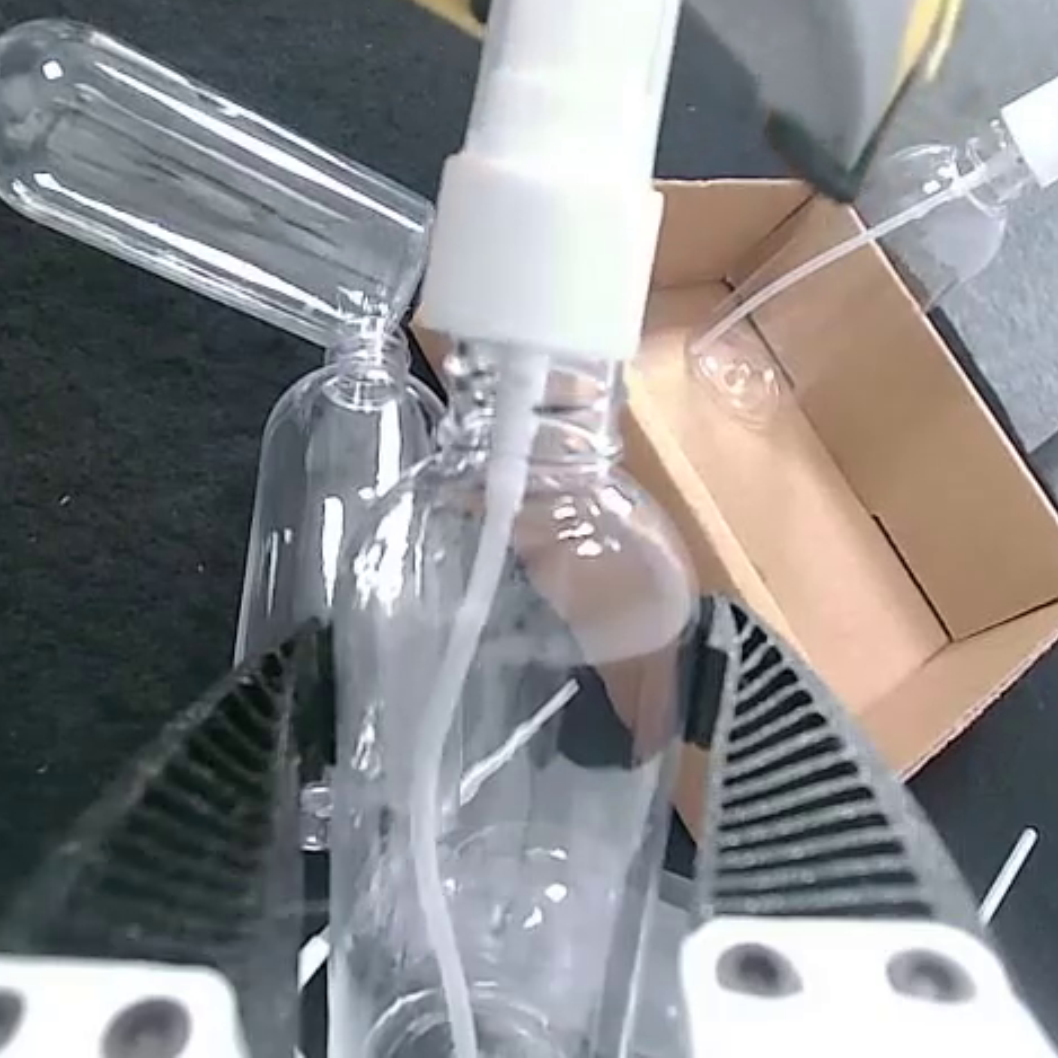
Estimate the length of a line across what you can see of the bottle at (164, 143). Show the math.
Actual size ~ 4.0 cm
Opposite edges: (111, 250), (195, 83)
Size in the image = sqrt((195 - 111)**2 + (250 - 83)**2) = 187 px
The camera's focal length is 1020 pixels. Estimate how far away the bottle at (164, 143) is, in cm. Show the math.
Depth = focal length * actual size / size in the image = 1020 * 4.0 / 187 = 21.8 cm
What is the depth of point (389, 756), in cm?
12.6
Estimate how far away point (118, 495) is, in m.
0.211
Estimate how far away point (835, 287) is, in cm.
30.7
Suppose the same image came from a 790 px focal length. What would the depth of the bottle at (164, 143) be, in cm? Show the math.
Depth = focal length * actual size / size in the image = 790 * 4.0 / 187 = 16.9 cm
